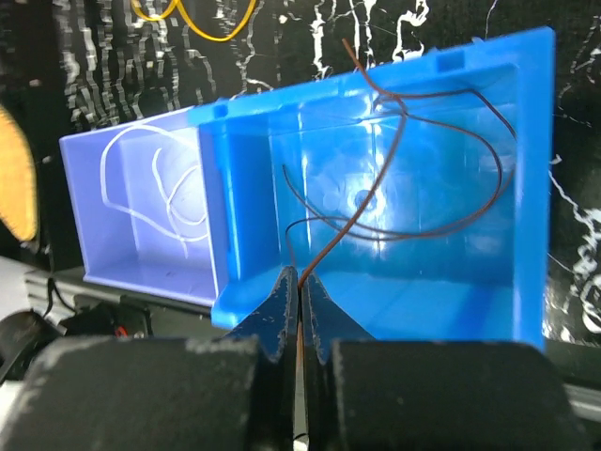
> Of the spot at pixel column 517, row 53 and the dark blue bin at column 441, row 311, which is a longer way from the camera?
the dark blue bin at column 441, row 311
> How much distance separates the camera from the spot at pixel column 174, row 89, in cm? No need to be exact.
41 cm
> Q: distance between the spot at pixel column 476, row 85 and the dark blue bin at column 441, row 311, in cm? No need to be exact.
13 cm
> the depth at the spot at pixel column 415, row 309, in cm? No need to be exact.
24 cm
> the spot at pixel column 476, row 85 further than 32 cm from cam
no
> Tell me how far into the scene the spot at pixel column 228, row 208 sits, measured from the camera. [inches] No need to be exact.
12 in
